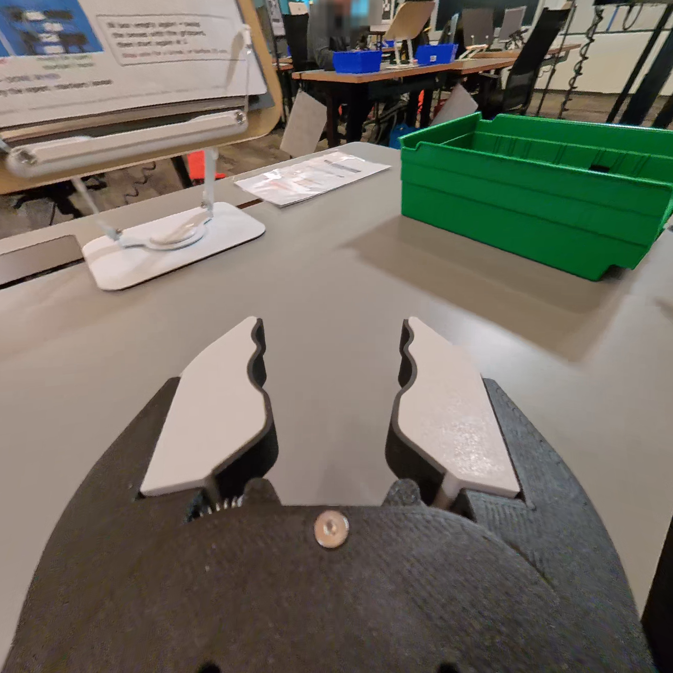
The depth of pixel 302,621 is 1.6 inches.
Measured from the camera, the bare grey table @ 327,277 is 13.3 inches away.
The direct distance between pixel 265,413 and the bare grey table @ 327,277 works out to 10.9 inches.
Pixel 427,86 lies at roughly 88.8 inches from the camera.
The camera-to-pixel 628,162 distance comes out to 14.6 inches.
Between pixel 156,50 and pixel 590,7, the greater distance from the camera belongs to pixel 590,7.
